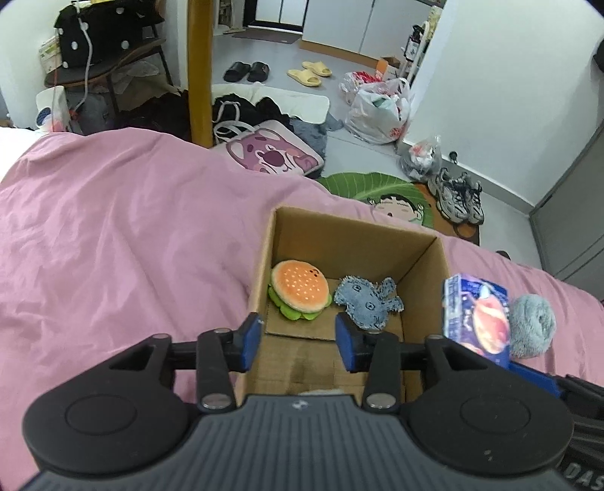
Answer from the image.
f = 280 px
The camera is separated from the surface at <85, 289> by 24.0 cm.
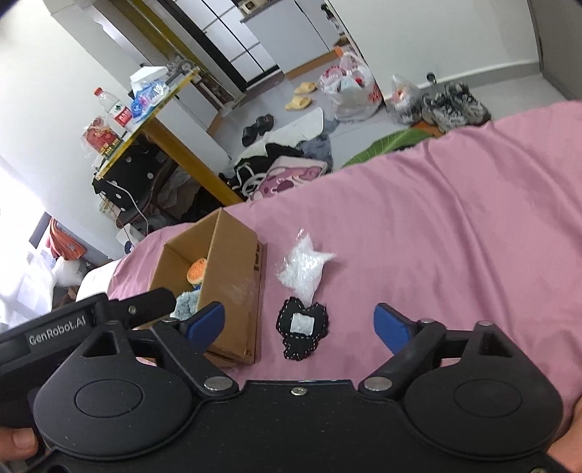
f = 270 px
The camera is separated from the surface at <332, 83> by 114.1 cm.
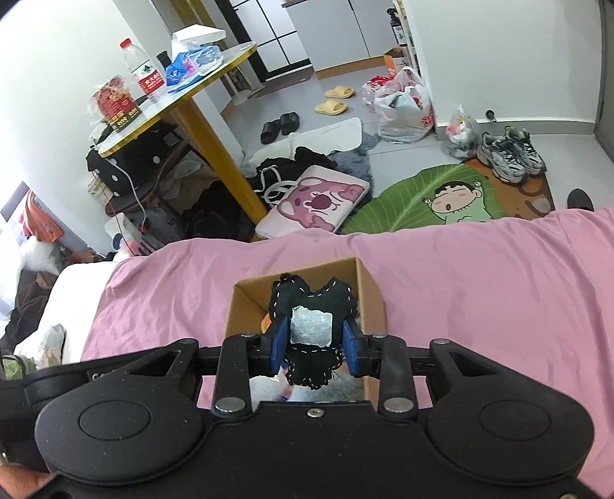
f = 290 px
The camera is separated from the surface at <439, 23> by 74.4 cm.
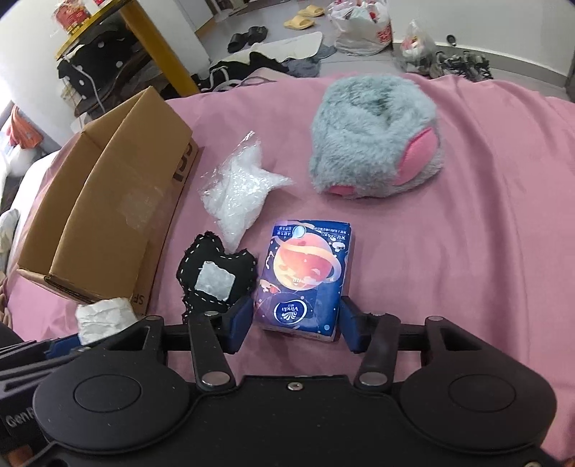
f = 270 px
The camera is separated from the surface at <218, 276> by 17.3 cm.
